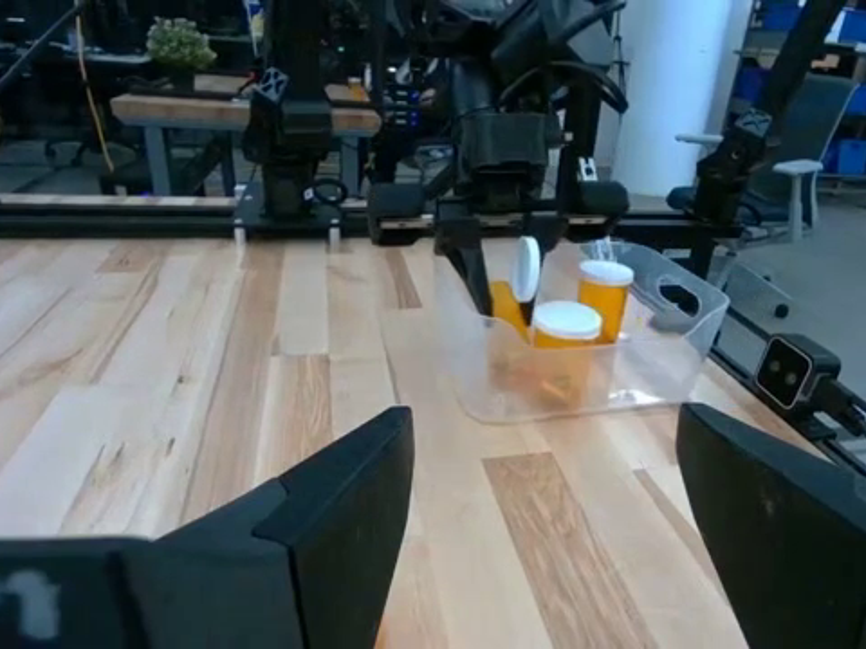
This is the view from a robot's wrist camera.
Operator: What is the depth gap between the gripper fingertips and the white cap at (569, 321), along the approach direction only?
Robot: 27.8 centimeters.
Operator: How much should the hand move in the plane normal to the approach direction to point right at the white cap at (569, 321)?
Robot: 3.6 centimeters to the right, 7.4 centimeters down.
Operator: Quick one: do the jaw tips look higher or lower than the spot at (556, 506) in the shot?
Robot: Higher.
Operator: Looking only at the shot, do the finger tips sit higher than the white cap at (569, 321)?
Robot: No.
